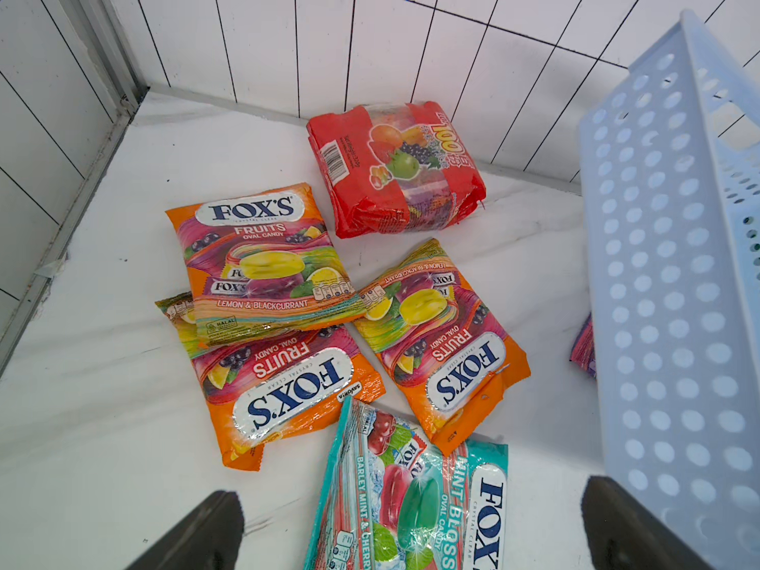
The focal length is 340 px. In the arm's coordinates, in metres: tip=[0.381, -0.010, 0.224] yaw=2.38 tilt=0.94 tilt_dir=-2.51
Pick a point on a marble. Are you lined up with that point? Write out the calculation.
Marble: at (87, 462)
Spot straight below the gripper: (328, 488)
Gap right in the picture ≈ -0.176 m
Gap up in the picture ≈ 0.017 m
Picture right, in the arm's axes = (cos(yaw), sin(yaw)) = (cos(2.38), sin(2.38)) = (-0.724, 0.690)
Picture up, in the arm's axes = (-sin(yaw), cos(yaw)) = (-0.690, -0.724)
Move = gap right × picture right + gap up × picture up = -0.176 × (-0.724, 0.690) + 0.017 × (-0.690, -0.724) = (0.116, -0.134) m
Target = tip + move = (0.381, -0.010) + (0.116, -0.134) = (0.497, -0.144) m
Distance to move = √(0.116² + (-0.134)²) = 0.177 m
Lined up (within 0.02 m)? 0.177 ≥ 0.02, so no
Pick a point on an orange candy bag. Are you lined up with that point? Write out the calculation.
Orange candy bag: at (448, 353)
Spot straight below the gripper: (328, 488)
Gap right in the picture ≈ 0.100 m
Gap up in the picture ≈ 0.105 m
Picture right, in the arm's axes = (cos(yaw), sin(yaw)) = (cos(2.38), sin(2.38)) = (-0.724, 0.690)
Picture up, in the arm's axes = (-sin(yaw), cos(yaw)) = (-0.690, -0.724)
Move = gap right × picture right + gap up × picture up = 0.100 × (-0.724, 0.690) + 0.105 × (-0.690, -0.724) = (-0.145, -0.007) m
Target = tip + move = (0.381, -0.010) + (-0.145, -0.007) = (0.236, -0.017) m
Distance to move = √((-0.145)² + (-0.007)²) = 0.145 m
Lined up (within 0.02 m)? 0.145 ≥ 0.02, so no
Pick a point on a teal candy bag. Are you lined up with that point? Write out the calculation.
Teal candy bag: at (407, 538)
Spot straight below the gripper: (328, 488)
Gap right in the picture ≈ 0.065 m
Gap up in the picture ≈ -0.033 m
Picture right, in the arm's axes = (cos(yaw), sin(yaw)) = (cos(2.38), sin(2.38)) = (-0.724, 0.690)
Picture up, in the arm's axes = (-sin(yaw), cos(yaw)) = (-0.690, -0.724)
Move = gap right × picture right + gap up × picture up = 0.065 × (-0.724, 0.690) + (-0.033) × (-0.690, -0.724) = (-0.024, 0.069) m
Target = tip + move = (0.381, -0.010) + (-0.024, 0.069) = (0.357, 0.059) m
Distance to move = √((-0.024)² + 0.069²) = 0.073 m
Lined up (within 0.02 m)? 0.073 ≥ 0.02, so no
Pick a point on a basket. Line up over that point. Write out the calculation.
Basket: at (727, 249)
Spot straight below the gripper: (328, 488)
Gap right in the picture ≈ 0.158 m
Gap up in the picture ≈ 0.095 m
Picture right, in the arm's axes = (cos(yaw), sin(yaw)) = (cos(2.38), sin(2.38)) = (-0.724, 0.690)
Picture up, in the arm's axes = (-sin(yaw), cos(yaw)) = (-0.690, -0.724)
Move = gap right × picture right + gap up × picture up = 0.158 × (-0.724, 0.690) + 0.095 × (-0.690, -0.724) = (-0.180, 0.040) m
Target = tip + move = (0.381, -0.010) + (-0.180, 0.040) = (0.201, 0.030) m
Distance to move = √((-0.180)² + 0.040²) = 0.184 m
Lined up to begin with (within 0.02 m)? 0.184 ≥ 0.02, so no
